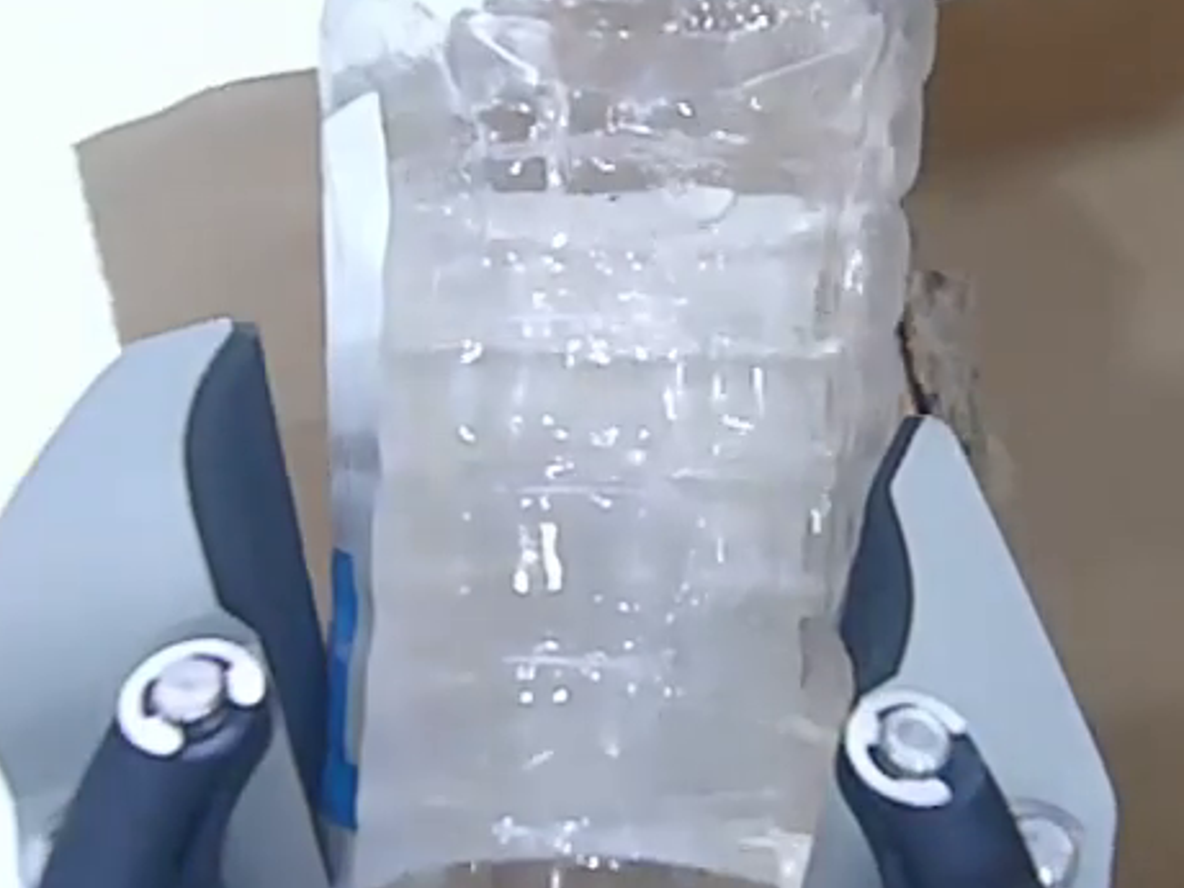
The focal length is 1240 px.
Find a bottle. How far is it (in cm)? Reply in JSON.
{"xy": [621, 70], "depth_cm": 11.4}
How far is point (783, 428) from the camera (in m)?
0.114
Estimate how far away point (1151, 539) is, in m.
0.343
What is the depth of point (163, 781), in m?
0.083
